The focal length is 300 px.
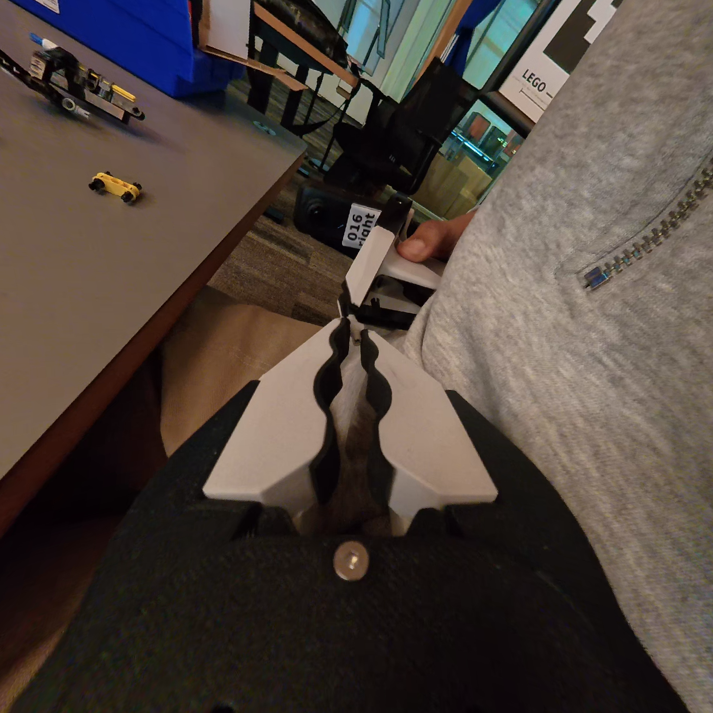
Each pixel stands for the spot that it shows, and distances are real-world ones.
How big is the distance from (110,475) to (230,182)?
0.27 meters

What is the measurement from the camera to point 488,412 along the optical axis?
4.90 inches

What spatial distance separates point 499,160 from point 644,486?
5.12 metres

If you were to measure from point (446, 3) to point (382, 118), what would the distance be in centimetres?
479.2

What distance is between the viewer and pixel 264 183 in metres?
0.34

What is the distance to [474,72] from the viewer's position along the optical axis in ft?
13.18

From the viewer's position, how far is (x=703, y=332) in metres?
0.08

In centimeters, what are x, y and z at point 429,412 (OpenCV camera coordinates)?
(2.1, 1.6, 8.5)

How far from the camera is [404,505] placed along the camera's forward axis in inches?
2.79

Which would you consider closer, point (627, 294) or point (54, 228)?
point (627, 294)

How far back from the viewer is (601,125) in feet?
0.40

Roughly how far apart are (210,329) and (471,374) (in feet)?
0.62

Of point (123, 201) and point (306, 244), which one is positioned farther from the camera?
point (306, 244)

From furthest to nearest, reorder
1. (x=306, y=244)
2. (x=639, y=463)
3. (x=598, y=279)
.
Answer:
(x=306, y=244) → (x=598, y=279) → (x=639, y=463)

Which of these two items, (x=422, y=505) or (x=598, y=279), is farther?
(x=598, y=279)

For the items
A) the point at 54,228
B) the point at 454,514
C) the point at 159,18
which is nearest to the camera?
the point at 454,514

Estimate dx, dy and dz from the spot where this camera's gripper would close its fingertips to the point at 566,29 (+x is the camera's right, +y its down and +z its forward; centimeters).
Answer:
(32.2, -48.5, 30.5)

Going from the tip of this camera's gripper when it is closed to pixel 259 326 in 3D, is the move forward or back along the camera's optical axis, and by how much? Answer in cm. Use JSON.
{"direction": "forward", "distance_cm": 10.0}

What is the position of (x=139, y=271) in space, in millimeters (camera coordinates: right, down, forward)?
(-124, -49, 170)

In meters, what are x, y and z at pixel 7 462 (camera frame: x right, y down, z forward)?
(-0.112, 0.034, 0.096)

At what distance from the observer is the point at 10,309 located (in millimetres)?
125

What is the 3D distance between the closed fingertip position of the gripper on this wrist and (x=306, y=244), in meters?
1.80

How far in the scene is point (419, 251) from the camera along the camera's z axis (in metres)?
0.20

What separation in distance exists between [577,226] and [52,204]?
0.874 ft

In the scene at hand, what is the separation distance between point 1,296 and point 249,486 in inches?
5.93

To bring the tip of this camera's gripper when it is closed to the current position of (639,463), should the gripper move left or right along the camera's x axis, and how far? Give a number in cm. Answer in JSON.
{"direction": "right", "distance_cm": 7.8}

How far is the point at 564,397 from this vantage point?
102 mm
